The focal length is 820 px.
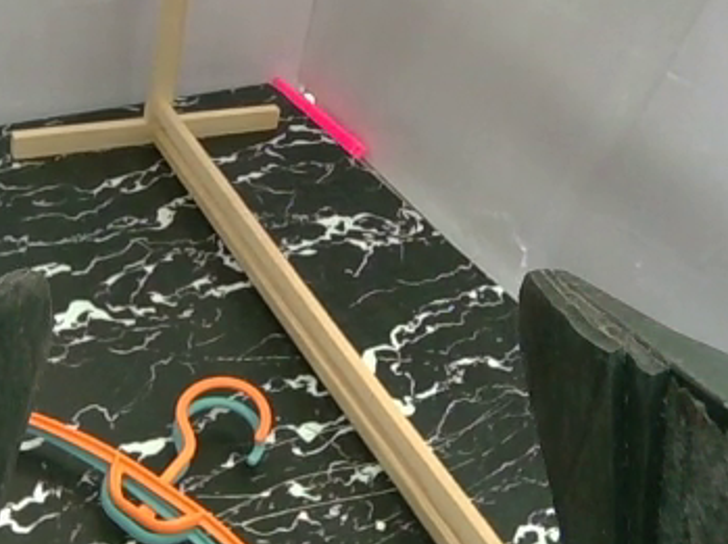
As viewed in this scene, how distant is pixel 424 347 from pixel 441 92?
26.1 cm

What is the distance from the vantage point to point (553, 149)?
699 millimetres

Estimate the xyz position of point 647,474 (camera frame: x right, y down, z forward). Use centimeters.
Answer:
(3.3, 2.3, 10.0)

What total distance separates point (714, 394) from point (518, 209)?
66.5 cm

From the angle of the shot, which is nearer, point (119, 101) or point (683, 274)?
point (683, 274)

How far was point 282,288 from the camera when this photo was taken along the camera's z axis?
63.0 centimetres

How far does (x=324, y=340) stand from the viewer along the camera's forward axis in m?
0.591

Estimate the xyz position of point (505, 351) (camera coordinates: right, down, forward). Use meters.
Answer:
(0.115, 0.063, 0.685)

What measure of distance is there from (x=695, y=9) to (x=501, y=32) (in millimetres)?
177

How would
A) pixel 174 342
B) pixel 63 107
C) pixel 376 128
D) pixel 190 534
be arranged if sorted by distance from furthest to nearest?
pixel 376 128 > pixel 63 107 > pixel 174 342 > pixel 190 534

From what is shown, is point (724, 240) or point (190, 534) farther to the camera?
point (724, 240)

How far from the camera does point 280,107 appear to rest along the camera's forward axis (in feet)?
2.941

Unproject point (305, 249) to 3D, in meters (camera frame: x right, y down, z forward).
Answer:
(-0.052, -0.021, 0.721)

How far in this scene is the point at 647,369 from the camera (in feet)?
0.323

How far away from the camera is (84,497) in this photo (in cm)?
49.1

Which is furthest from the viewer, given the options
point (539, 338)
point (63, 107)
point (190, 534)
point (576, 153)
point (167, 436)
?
point (63, 107)

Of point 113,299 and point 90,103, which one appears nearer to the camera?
point 113,299

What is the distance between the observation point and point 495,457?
59.7 centimetres

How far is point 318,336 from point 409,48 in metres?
0.344

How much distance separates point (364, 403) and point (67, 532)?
0.203 meters

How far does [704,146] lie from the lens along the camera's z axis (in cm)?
60.2

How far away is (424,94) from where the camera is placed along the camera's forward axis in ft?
2.621

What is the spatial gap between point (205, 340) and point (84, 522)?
166mm
